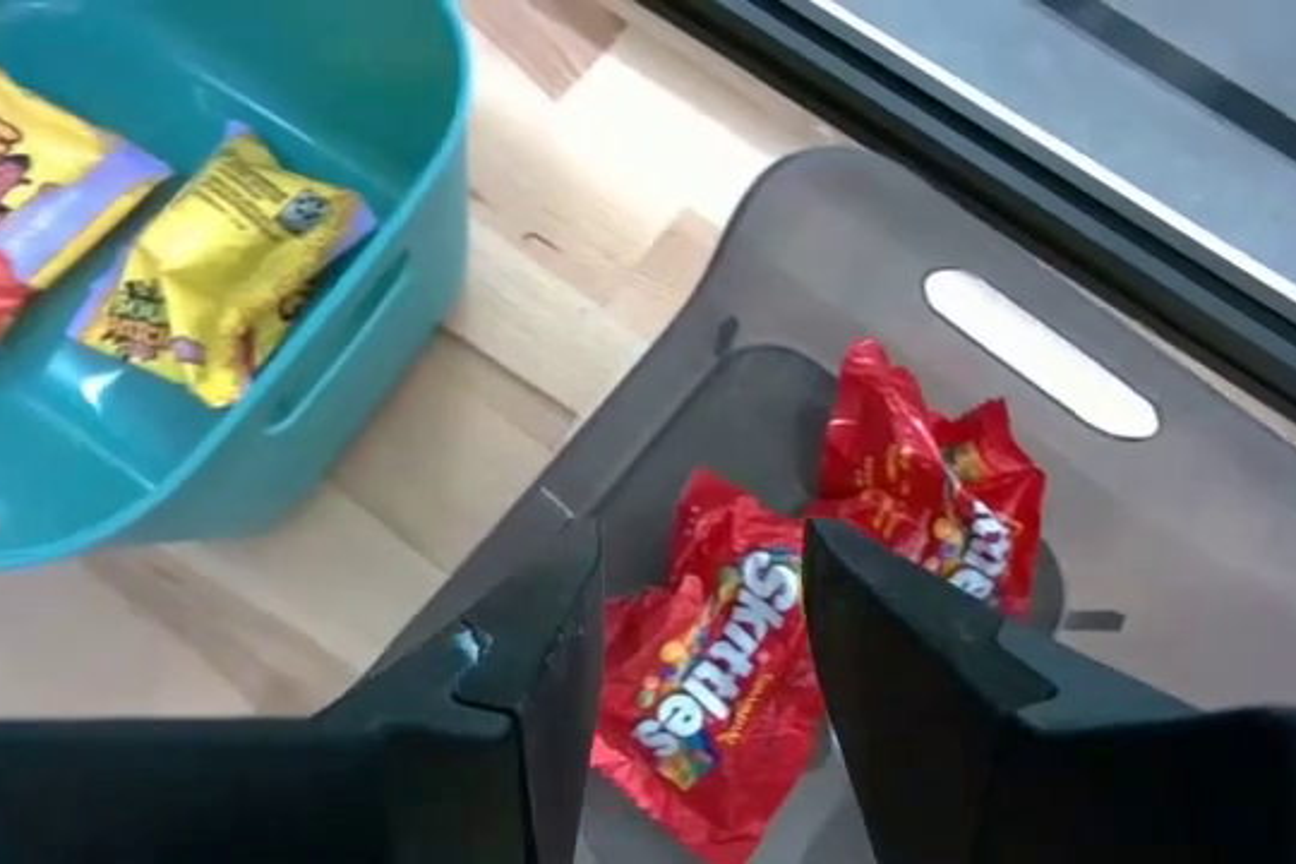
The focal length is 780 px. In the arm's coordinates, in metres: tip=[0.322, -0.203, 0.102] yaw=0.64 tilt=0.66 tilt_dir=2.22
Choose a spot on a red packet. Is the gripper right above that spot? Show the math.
Red packet: at (714, 658)
Where the gripper would land: (691, 608)
Offset right in the picture ≈ 0.005 m
Offset up in the picture ≈ -0.011 m
Picture right, in the arm's axes = (cos(yaw), sin(yaw)) = (cos(0.64), sin(0.64)) = (0.802, 0.597)
Picture up, in the arm's axes = (-sin(yaw), cos(yaw)) = (-0.597, 0.802)
Move = offset right · picture right + offset up · picture up = 0.005 · (0.802, 0.597) + (-0.011) · (-0.597, 0.802) = (0.011, -0.006) m
Goal = tip + move = (0.322, -0.203) + (0.011, -0.006) = (0.333, -0.209) m
Length of the move = √(0.011² + (-0.006)²) = 0.013 m
Lined up (within 0.02 m)? 0.013 < 0.02, so yes
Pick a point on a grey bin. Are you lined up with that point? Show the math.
Grey bin: at (1230, 517)
Where the gripper would land: (691, 608)
Offset right in the picture ≈ 0.120 m
Offset up in the picture ≈ 0.018 m
Picture right, in the arm's axes = (cos(yaw), sin(yaw)) = (cos(0.64), sin(0.64)) = (0.802, 0.597)
Picture up, in the arm's axes = (-sin(yaw), cos(yaw)) = (-0.597, 0.802)
Move = offset right · picture right + offset up · picture up = 0.120 · (0.802, 0.597) + 0.018 · (-0.597, 0.802) = (0.085, 0.086) m
Goal = tip + move = (0.322, -0.203) + (0.085, 0.086) = (0.407, -0.117) m
Length of the move = √(0.085² + 0.086²) = 0.121 m
Lined up (within 0.02 m)? 0.121 ≥ 0.02, so no
